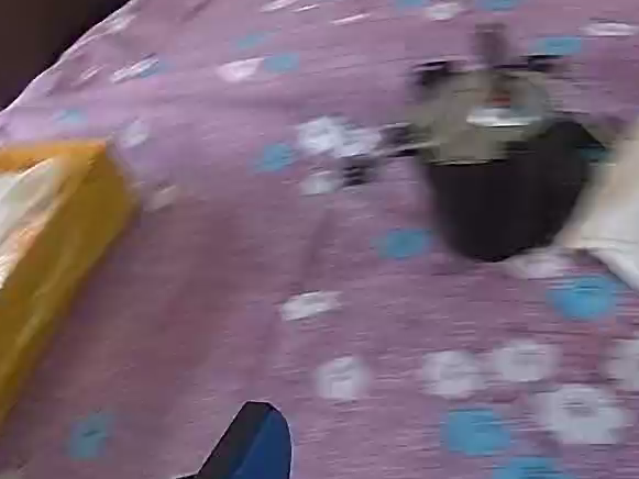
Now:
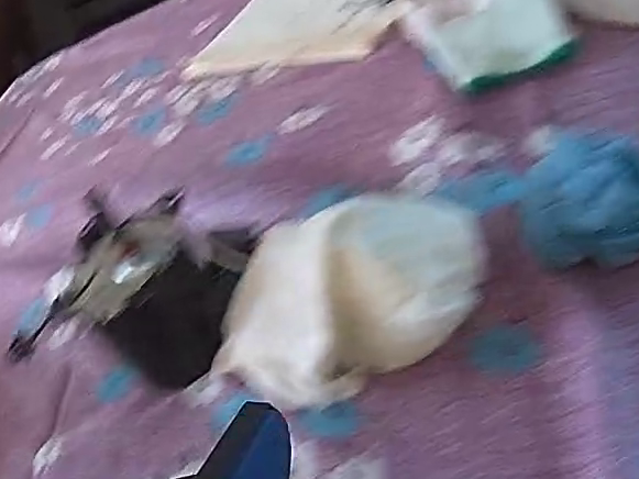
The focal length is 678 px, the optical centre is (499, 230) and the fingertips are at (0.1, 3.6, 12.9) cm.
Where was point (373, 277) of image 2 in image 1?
out of view
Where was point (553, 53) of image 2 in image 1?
out of view
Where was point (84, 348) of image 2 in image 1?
[357, 199]
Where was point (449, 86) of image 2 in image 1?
out of view
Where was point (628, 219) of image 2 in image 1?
out of view
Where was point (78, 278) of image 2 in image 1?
[416, 116]
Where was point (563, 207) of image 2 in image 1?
out of view
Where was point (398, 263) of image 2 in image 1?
out of view
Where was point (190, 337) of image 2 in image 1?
[531, 207]
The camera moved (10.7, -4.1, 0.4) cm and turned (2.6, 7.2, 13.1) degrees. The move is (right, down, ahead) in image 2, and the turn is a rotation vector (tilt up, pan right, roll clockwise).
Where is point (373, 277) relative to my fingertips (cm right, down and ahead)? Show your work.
In image 1: out of view, so can't triangulate
Depth by eye ≈ 21.6 cm
Right of the camera = (x - centre x) * depth / focal length = (373 - 499) * 21.6 / 678 = -4.0 cm
Down from the camera = (y - centre y) * depth / focal length = (277 - 230) * 21.6 / 678 = 1.5 cm
Offset = (right, down, depth) - fingertips = (-4.0, 1.5, 21.6) - (0.1, 3.6, 12.9) = (-4.1, -2.1, 8.7) cm
Is that point where the fingertips would close? no
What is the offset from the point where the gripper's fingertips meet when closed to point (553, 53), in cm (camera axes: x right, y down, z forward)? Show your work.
In image 1: out of view, so can't triangulate
Depth by eye ≈ 32.2 cm
Right of the camera ≈ 2.6 cm
Down from the camera ≈ -8.7 cm
Offset = (right, down, depth) - fingertips = (2.6, -8.7, 32.2) - (0.1, 3.6, 12.9) = (2.5, -12.3, 19.3) cm
Is that point where the fingertips would close? no
